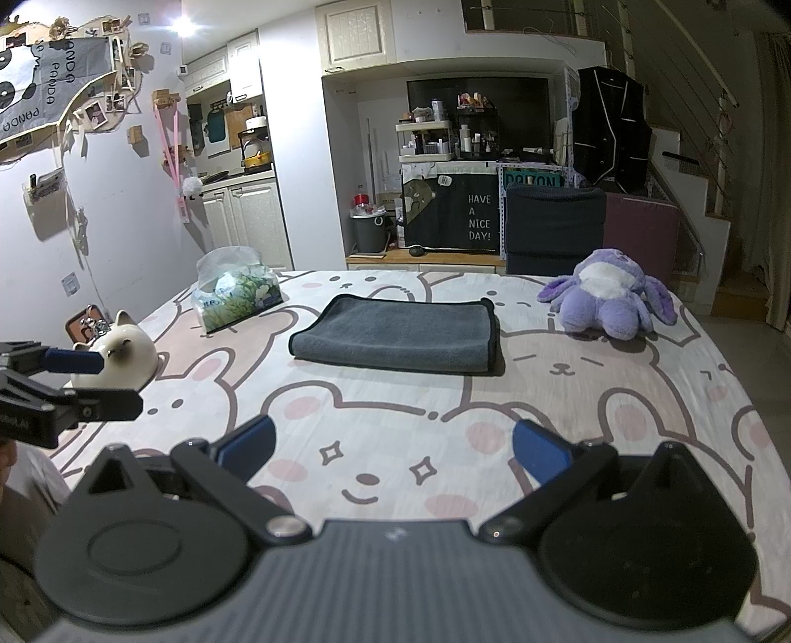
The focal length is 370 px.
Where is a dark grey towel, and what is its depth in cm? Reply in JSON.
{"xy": [372, 333], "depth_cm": 56.7}
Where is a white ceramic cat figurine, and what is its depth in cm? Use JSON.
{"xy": [127, 351], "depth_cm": 48.6}
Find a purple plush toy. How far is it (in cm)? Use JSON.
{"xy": [602, 293], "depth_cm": 50.3}
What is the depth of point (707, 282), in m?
1.758
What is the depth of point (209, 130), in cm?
265.5
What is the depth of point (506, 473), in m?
0.338
